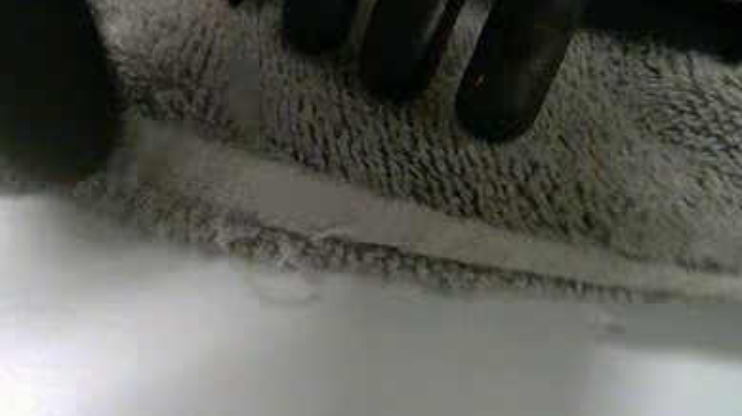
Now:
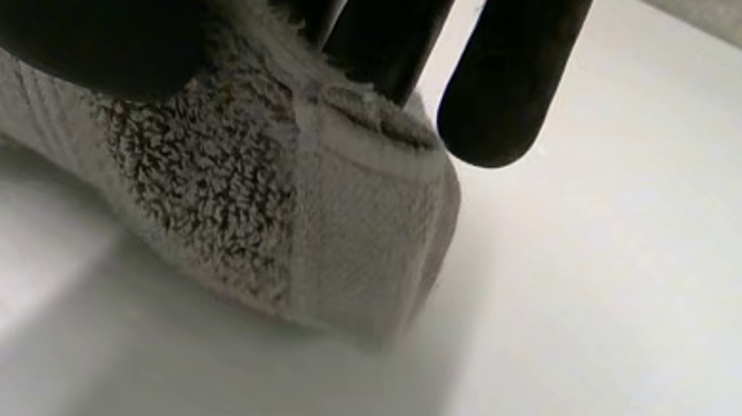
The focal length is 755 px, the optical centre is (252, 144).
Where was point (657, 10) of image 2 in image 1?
out of view
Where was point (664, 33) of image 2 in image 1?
out of view
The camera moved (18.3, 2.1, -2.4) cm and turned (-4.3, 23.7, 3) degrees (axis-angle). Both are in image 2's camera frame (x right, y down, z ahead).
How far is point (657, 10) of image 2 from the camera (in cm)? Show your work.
Match in image 1: out of view, so can't triangulate
Estimated depth ~ 58.1 cm
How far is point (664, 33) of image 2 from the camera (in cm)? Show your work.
Match in image 1: out of view, so can't triangulate
Estimated depth ~ 54.7 cm
